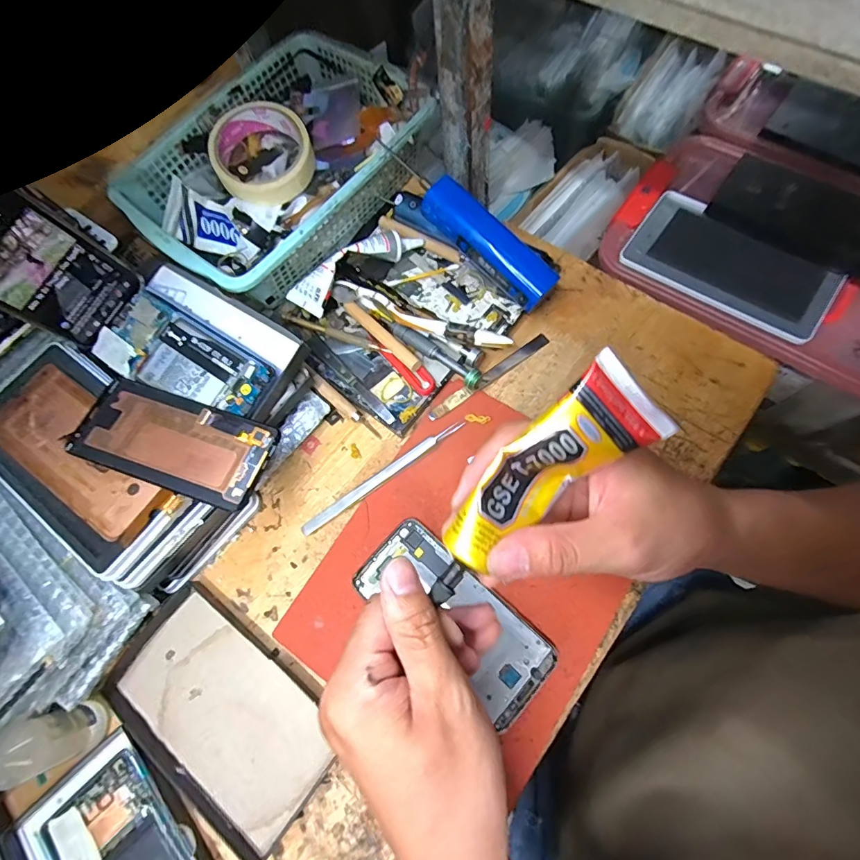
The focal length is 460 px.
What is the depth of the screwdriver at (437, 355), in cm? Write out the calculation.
Edge pixels: (390, 323), (479, 383)
True size parallel to the image plane ≈ 9.5 cm
Size in the image = √((479 - 390)² + (383 - 323)²) = 107 px
Depth = focal length · true size / size in the image = 460 · 9.5 / 107 = 40.8 cm
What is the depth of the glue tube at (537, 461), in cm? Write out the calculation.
Edge pixels: (428, 596), (655, 402)
True size parallel to the image plane ≈ 14.2 cm
Size in the image = √((655 - 428)² + (596 - 402)²) = 299 px
Depth = focal length · true size / size in the image = 460 · 14.2 / 299 = 21.8 cm
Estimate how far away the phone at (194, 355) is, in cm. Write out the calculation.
Edge pixels: (113, 322), (255, 407)
True size parallel to the image plane ≈ 13.2 cm
Size in the image = √((255 - 113)² + (407 - 322)²) = 165 px
Depth = focal length · true size / size in the image = 460 · 13.2 / 165 = 36.8 cm
